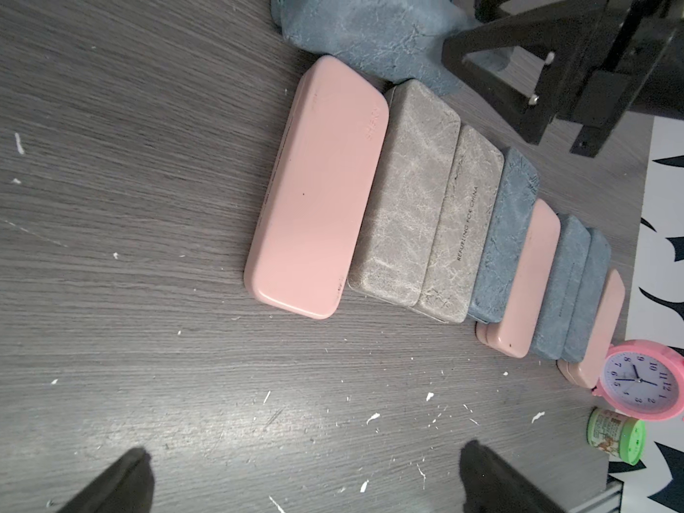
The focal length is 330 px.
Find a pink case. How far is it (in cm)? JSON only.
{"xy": [337, 123], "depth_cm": 21.9}
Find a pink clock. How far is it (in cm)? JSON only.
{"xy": [650, 381], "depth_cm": 47.8}
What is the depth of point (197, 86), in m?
0.205
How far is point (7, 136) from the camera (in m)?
0.164
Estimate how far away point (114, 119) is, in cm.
18.6
